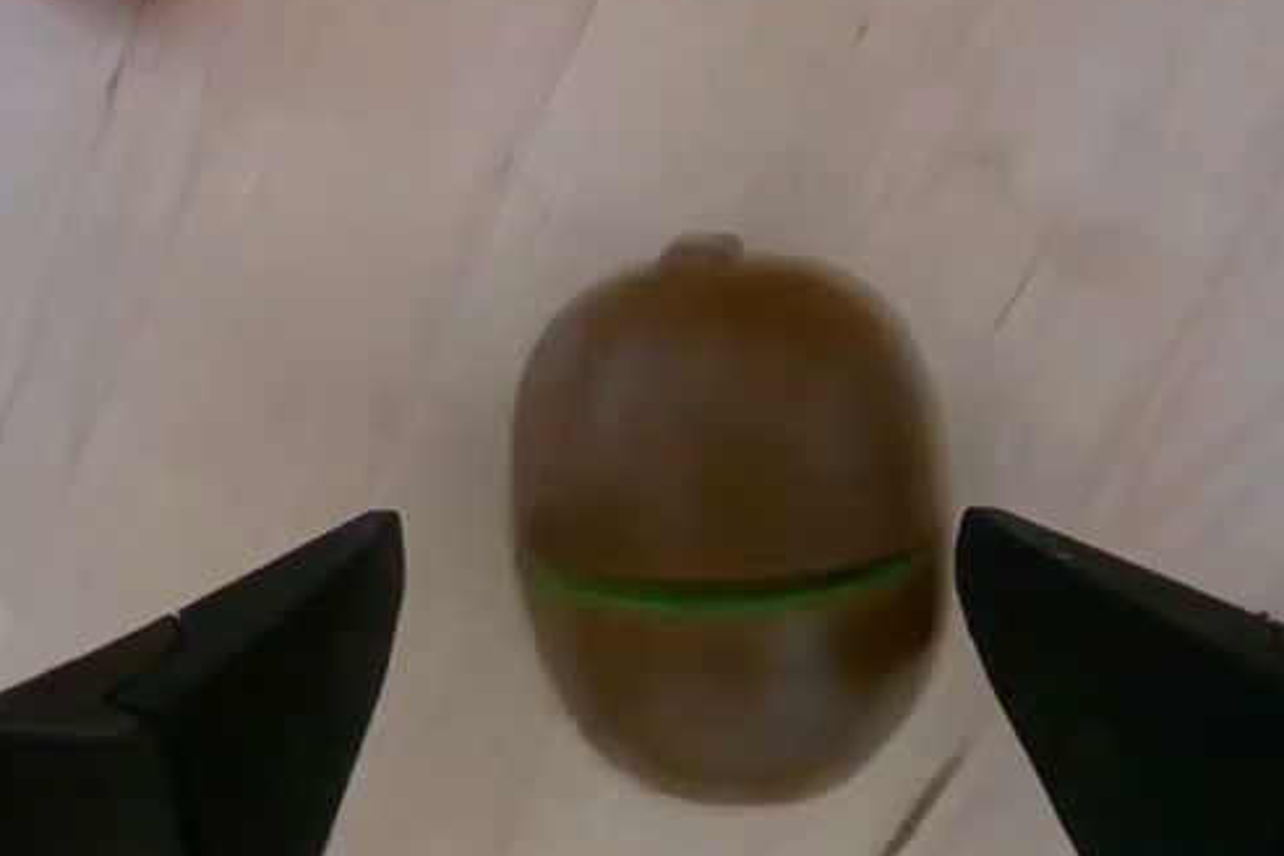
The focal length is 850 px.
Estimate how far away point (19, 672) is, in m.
0.137
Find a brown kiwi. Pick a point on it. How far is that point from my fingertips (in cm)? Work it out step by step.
Where the fingertips would meet: pixel (662, 548), depth ≈ 11.0 cm
Brown kiwi: pixel (732, 549), depth ≈ 8.8 cm
Ahead = object depth - fingertip depth = 8.8 - 11.0 = -2.2 cm
Right of the fingertips ≈ 0.5 cm
Down from the fingertips ≈ -0.4 cm
Distance = sqrt(ahead^2 + right^2 + down^2) = sqrt((-2.2)^2 + 0.5^2 + (-0.4)^2) = 2.3 cm
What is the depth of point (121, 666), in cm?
6.5
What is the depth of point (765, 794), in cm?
9.8
